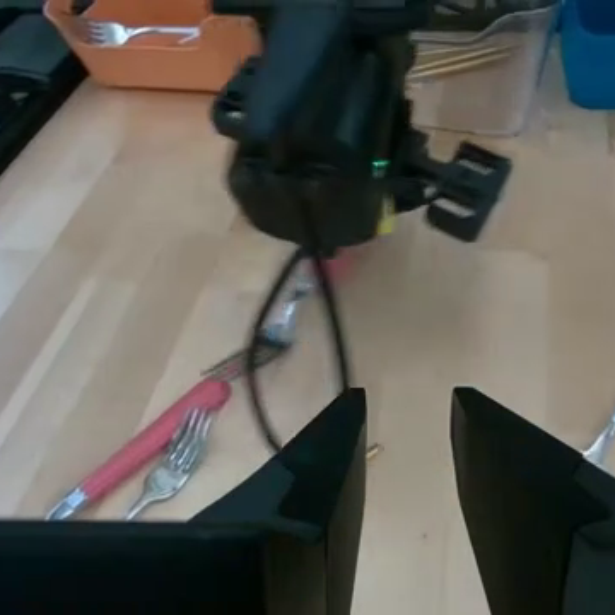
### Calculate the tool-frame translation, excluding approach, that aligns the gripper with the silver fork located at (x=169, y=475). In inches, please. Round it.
5 left, 5 down

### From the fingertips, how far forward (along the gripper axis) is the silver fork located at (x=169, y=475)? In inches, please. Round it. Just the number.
6

